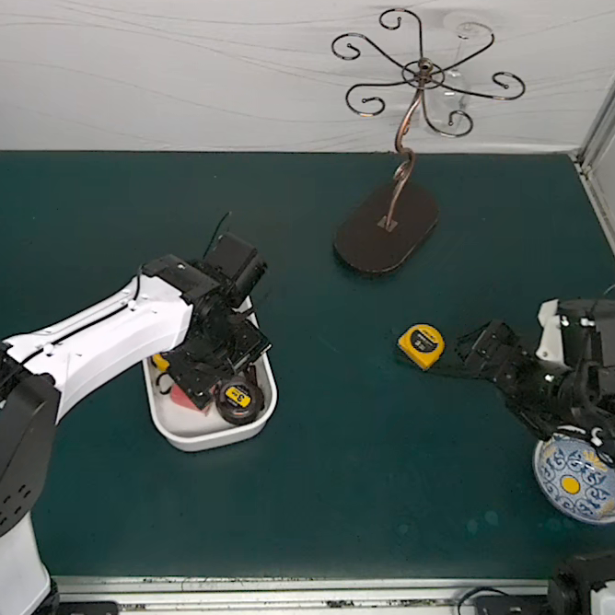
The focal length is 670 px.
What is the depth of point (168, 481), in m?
0.861
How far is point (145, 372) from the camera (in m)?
0.884
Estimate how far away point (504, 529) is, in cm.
83.3
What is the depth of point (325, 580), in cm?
80.6
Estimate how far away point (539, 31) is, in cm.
108.4
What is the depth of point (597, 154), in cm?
124.5
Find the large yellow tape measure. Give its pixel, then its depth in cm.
(421, 342), 96.9 cm
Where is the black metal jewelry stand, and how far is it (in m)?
(387, 232), 1.110 m
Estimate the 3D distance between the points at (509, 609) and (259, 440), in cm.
34.2
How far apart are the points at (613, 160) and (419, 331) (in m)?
0.556
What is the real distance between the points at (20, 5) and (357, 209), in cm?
62.2
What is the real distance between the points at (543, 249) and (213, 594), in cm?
73.2
